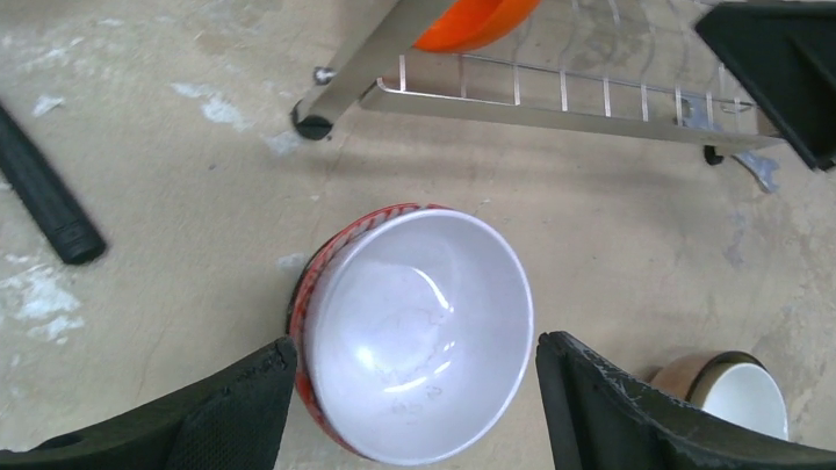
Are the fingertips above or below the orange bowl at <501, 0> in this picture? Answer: In the picture, the fingertips are below the orange bowl at <501, 0>.
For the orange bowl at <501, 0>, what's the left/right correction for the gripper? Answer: Probably 3.0 centimetres right.
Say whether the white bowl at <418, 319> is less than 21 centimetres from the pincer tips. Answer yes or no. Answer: Yes.
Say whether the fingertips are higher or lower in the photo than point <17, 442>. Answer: The fingertips are higher in the photo.
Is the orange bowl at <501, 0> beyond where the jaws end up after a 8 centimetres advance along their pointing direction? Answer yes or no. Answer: Yes.
